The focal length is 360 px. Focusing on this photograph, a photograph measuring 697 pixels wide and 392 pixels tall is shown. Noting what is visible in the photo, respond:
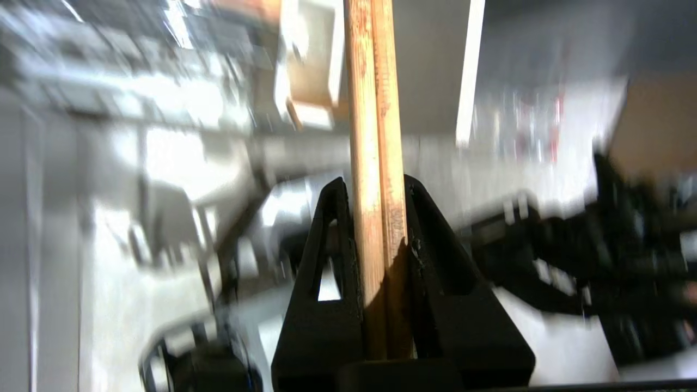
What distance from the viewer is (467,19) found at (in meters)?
0.305

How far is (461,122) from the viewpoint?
333 millimetres
